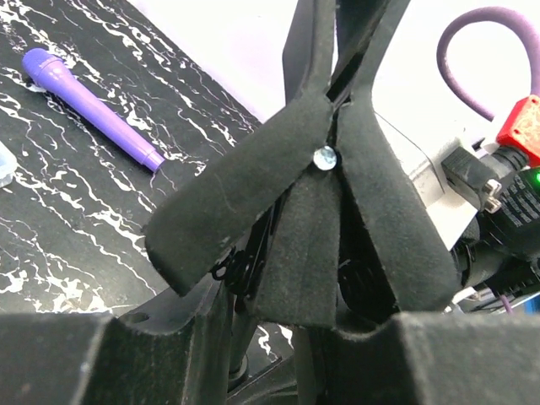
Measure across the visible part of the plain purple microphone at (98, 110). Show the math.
Physical size ≈ 23.3 cm
Edge pixels: (25, 54), (164, 160)
Size in the image = sqrt((164 - 25)^2 + (160 - 54)^2) = 175 px
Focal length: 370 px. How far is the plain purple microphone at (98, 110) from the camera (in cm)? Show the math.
Distance = focal length * physical size / size in the image = 370 * 23.3 / 175 = 49.3 cm
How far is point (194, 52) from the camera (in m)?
0.77
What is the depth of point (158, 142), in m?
0.59
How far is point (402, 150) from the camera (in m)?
0.13
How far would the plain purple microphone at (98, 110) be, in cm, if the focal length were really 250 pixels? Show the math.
Distance = focal length * physical size / size in the image = 250 * 23.3 / 175 = 33.3 cm
